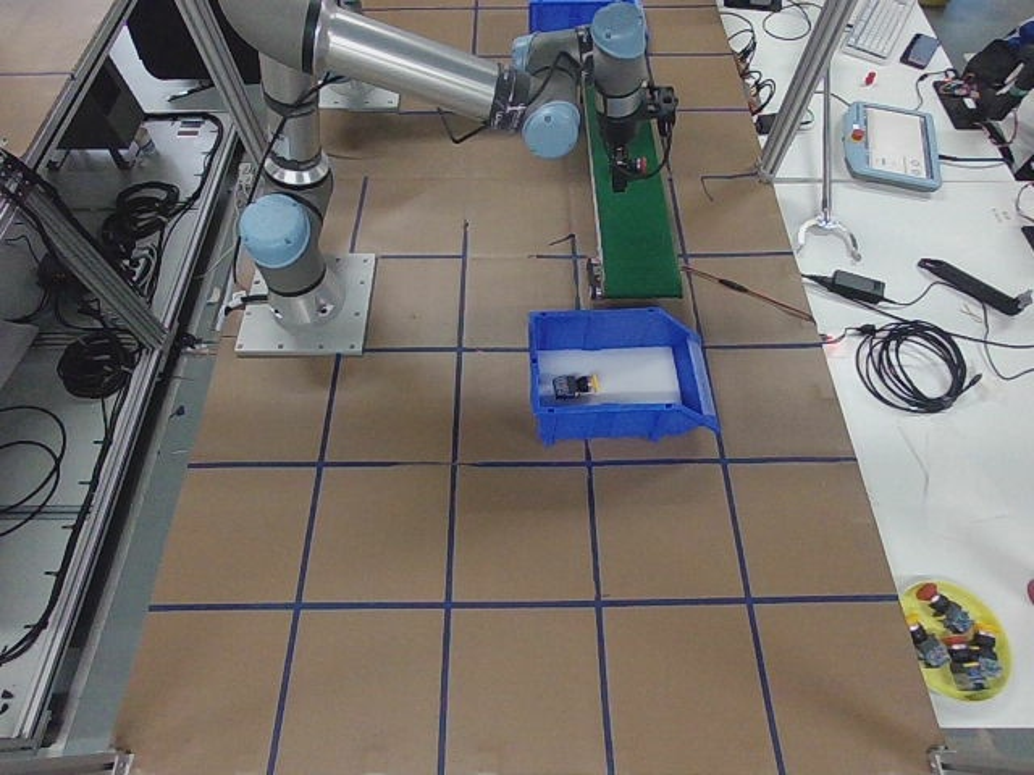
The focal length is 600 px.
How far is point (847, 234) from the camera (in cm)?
141.2
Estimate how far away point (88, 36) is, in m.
1.662
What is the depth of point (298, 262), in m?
1.063
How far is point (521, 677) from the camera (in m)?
0.893
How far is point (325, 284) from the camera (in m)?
1.163
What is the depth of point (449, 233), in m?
1.332
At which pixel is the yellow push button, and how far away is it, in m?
(564, 386), 1.073 m
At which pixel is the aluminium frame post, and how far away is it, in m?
(829, 31), 1.097 m
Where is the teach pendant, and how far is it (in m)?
(892, 146), 1.534 m
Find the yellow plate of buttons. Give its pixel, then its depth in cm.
(962, 635), 96.1 cm
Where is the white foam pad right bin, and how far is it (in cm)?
(627, 377), 109.8 cm
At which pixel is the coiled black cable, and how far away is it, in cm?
(916, 365), 123.9 cm
